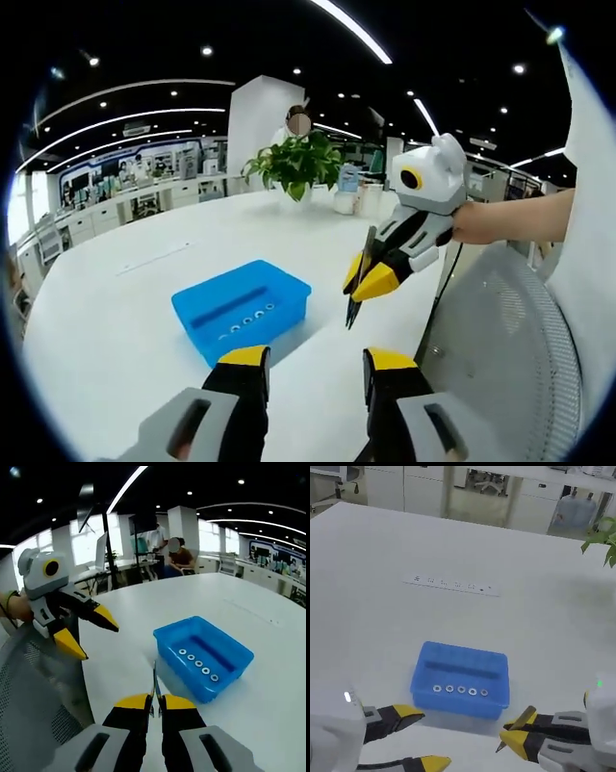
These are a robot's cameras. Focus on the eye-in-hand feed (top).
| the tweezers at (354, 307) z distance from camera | 20.7 centimetres |
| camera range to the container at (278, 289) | 31.8 centimetres |
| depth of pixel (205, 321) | 24.9 centimetres |
